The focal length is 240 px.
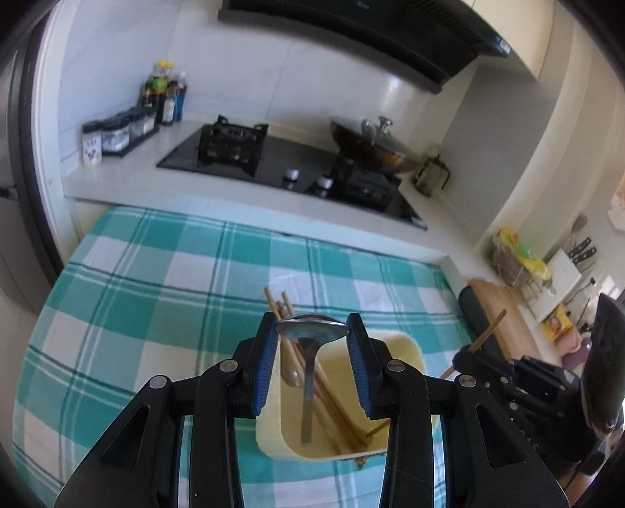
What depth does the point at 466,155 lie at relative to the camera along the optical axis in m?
0.770

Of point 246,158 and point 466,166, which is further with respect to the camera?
point 466,166

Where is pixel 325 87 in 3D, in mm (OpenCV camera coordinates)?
(59, -652, 750)

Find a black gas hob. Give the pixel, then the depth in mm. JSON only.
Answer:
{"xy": [242, 152], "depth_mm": 589}

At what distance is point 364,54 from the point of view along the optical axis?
1.985ft

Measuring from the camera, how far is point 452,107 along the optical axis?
0.796 metres

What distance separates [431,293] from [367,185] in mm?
363

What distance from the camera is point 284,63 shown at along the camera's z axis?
667mm

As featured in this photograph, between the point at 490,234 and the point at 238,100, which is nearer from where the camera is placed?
the point at 490,234

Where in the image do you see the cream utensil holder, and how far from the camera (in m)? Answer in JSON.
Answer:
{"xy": [406, 348], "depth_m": 0.244}

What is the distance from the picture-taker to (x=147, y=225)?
1.258 feet

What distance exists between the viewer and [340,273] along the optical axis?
472 mm

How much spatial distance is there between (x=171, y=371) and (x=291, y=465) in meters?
0.184

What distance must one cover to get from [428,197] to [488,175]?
0.307 meters

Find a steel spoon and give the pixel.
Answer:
[311,332]

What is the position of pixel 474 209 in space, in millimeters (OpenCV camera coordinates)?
(610, -184, 732)

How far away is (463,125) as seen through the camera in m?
0.778

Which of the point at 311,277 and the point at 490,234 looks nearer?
the point at 311,277

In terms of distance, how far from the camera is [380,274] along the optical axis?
1.684 feet

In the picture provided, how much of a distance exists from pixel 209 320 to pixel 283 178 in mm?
391
